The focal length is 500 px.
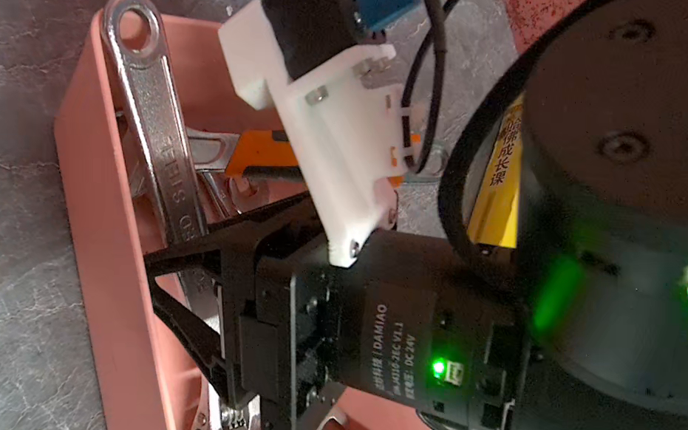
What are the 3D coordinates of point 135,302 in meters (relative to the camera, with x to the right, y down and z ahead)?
(-0.080, 0.032, 0.178)

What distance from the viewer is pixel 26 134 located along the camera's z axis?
0.22m

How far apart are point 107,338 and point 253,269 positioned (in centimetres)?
9.0

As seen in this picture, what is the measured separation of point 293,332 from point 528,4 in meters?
0.71

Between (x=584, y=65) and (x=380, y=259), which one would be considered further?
(x=380, y=259)

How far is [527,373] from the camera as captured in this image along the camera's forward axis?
154mm

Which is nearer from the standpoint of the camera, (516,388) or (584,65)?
(584,65)

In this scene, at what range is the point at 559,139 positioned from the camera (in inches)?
4.12

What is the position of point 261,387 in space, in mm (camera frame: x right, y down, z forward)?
(-29, 57, 172)

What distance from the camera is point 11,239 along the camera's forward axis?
208 mm

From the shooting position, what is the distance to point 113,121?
17.6cm

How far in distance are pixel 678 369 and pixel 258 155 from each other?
191mm

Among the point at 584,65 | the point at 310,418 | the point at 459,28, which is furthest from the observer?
the point at 459,28

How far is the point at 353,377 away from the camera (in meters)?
0.18

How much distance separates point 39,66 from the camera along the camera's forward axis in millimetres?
237

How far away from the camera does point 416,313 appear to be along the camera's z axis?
0.17m

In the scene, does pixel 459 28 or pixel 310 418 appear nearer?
pixel 310 418

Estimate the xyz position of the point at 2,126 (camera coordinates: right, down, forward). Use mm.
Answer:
(-169, -43, 216)

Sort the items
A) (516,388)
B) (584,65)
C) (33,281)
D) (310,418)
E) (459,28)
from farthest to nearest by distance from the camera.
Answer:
(459,28) → (33,281) → (310,418) → (516,388) → (584,65)

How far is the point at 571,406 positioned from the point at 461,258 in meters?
0.05

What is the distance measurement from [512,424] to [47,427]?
0.19 m

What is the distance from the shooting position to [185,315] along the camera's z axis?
0.21 meters

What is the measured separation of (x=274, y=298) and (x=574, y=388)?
83mm
